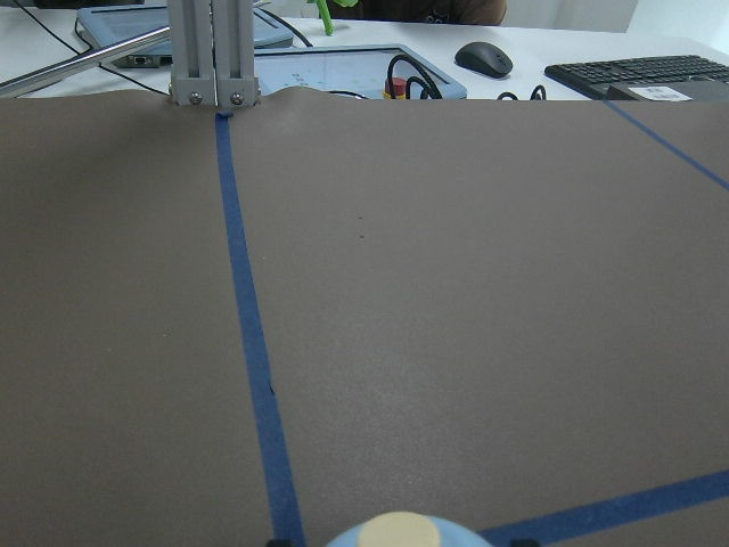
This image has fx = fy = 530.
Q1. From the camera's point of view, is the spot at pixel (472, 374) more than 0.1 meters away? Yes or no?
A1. yes

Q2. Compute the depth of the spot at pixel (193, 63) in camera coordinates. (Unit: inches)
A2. 16.2 inches

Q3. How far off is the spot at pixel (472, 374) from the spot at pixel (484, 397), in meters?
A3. 0.014 meters

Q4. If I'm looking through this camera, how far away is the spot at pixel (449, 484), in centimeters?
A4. 20.4 centimeters

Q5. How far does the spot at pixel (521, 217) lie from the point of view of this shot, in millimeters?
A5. 365 millimeters

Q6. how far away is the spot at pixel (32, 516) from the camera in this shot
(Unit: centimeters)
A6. 17.8 centimeters

